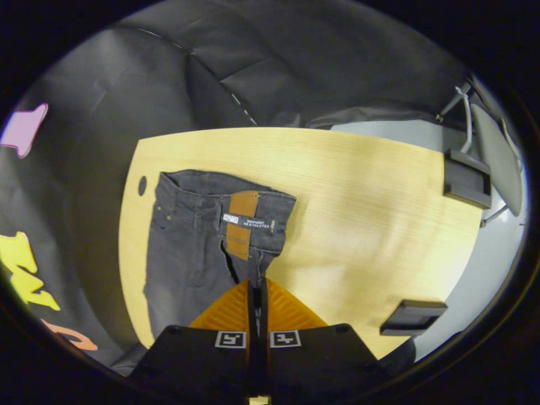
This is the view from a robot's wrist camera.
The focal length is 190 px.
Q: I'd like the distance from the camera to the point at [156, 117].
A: 44.6 cm
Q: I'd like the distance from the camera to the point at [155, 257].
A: 32.2 cm
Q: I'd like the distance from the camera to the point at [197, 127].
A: 60.0 cm
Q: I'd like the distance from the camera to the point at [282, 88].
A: 67.7 cm
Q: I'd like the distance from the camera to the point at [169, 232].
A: 30.4 cm
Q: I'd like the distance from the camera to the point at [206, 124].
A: 63.7 cm
